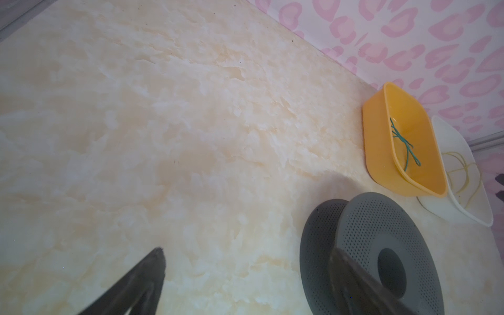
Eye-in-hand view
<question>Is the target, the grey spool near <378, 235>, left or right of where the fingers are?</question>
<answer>Right.</answer>
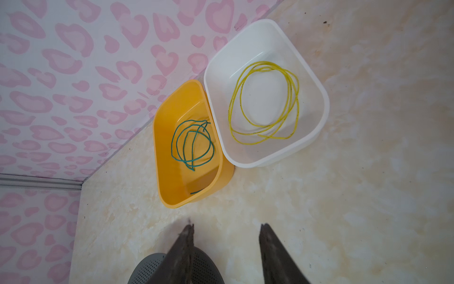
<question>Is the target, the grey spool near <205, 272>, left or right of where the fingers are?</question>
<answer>Left.</answer>
